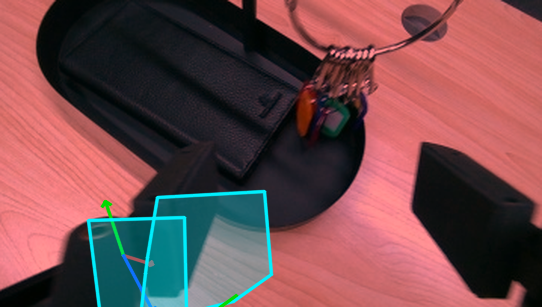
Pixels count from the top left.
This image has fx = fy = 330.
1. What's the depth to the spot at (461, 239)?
Approximately 77 mm
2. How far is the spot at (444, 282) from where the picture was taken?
Approximately 247 mm
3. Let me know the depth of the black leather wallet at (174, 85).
Approximately 275 mm
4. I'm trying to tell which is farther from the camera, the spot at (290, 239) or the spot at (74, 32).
The spot at (74, 32)
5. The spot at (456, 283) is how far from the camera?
Approximately 247 mm
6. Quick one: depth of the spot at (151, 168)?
Approximately 272 mm
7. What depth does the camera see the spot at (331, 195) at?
Approximately 266 mm
